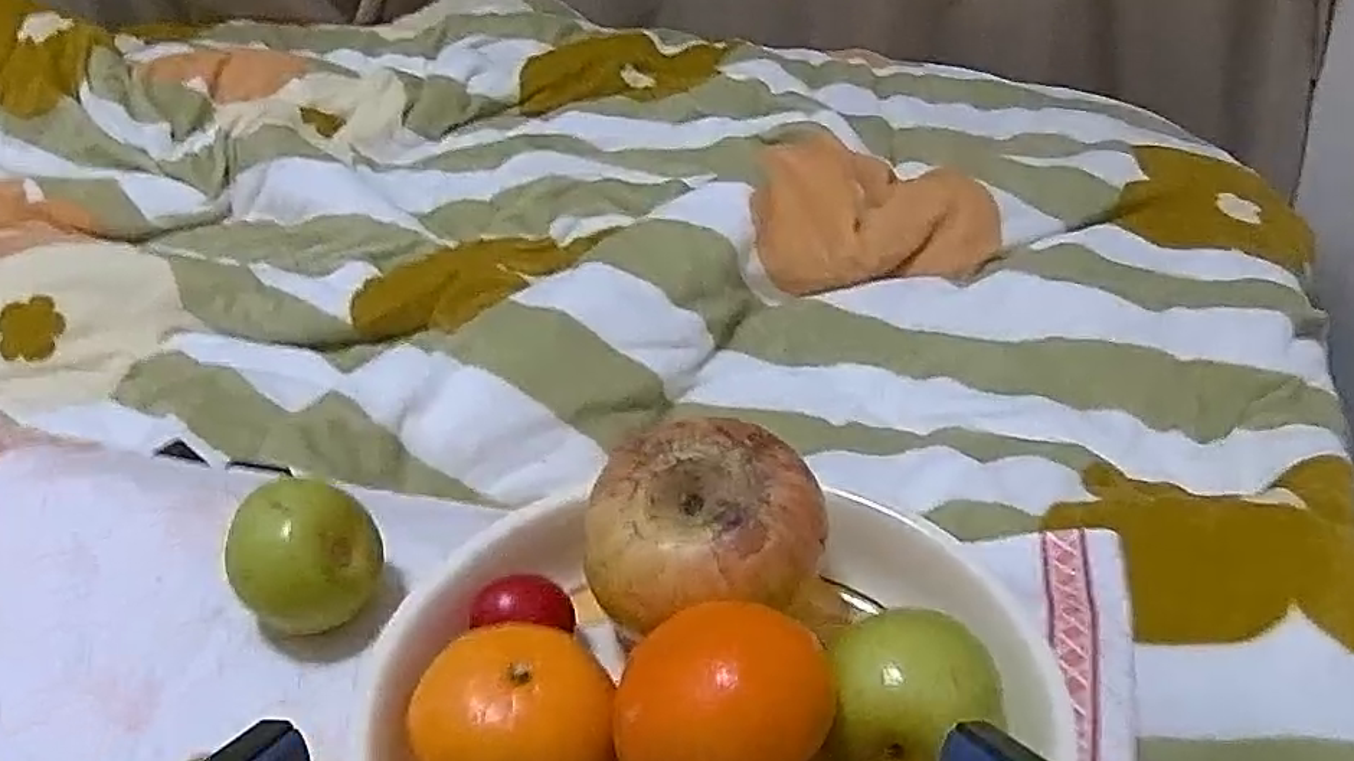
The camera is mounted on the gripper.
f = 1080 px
- If this photo were printed on clear film and viewed from the front, would the loose green apple at (301, 551) be on the left or right of the blotchy apple at (699, 523)?
- left
- With a barrier placed midway between the blotchy apple at (699, 523) and the loose green apple at (301, 551), which side of it in the image, left or right, would the arm reach to grab the loose green apple at (301, 551)?
- left
